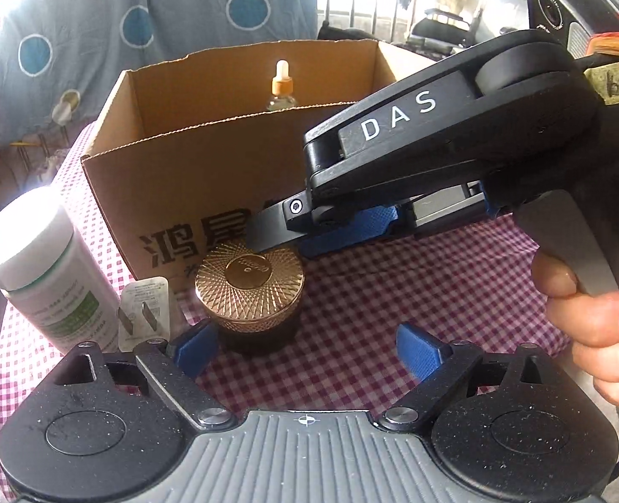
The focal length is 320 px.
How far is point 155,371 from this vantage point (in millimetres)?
76

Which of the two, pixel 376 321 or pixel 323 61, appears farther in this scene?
pixel 323 61

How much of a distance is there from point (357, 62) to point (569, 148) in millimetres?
319

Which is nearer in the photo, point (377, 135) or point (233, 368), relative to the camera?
point (377, 135)

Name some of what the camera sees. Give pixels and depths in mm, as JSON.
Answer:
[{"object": "desk", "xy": [392, 293], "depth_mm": 195}, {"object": "small blister card", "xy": [145, 310], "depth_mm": 118}, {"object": "white bottle", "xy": [41, 267], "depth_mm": 88}]

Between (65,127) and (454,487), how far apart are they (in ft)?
5.697

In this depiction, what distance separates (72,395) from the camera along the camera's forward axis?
0.056m

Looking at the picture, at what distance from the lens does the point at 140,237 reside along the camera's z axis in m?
0.148

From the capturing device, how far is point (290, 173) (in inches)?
6.38

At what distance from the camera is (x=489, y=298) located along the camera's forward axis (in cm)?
19.3

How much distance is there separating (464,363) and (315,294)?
119 millimetres

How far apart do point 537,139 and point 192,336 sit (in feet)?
0.420

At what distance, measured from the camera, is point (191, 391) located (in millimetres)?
70

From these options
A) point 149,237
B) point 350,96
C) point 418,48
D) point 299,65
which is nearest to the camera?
point 149,237

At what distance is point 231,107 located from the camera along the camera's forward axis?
12.09 inches

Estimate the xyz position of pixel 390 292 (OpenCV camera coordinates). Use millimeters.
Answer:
(51, 26, 195)

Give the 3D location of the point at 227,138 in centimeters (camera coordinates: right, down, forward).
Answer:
(-3.7, -5.0, 13.2)

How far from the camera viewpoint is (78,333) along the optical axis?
11.2 centimetres
